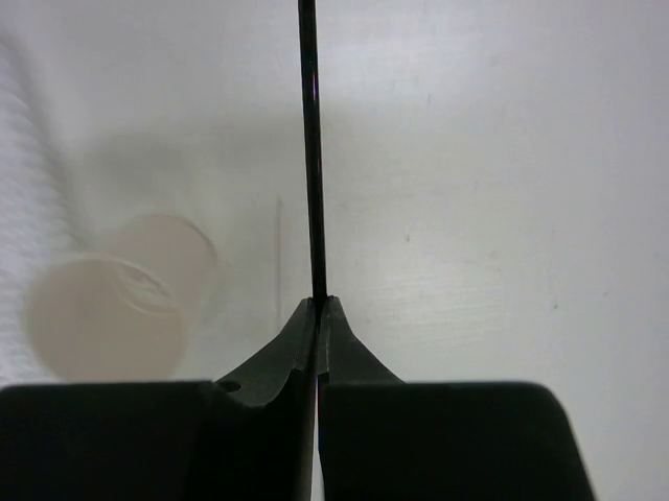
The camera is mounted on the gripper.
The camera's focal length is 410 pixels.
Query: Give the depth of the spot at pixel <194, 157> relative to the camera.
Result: 9.3 in
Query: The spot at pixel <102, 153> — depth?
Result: 9.1 in
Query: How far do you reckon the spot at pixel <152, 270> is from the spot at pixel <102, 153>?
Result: 3.8 in
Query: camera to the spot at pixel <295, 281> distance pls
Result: 10.6 in
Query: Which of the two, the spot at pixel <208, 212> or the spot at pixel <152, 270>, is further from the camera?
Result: the spot at pixel <208, 212>
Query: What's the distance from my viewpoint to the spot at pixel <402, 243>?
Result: 10.5 in
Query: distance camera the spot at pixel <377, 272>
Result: 10.7 in
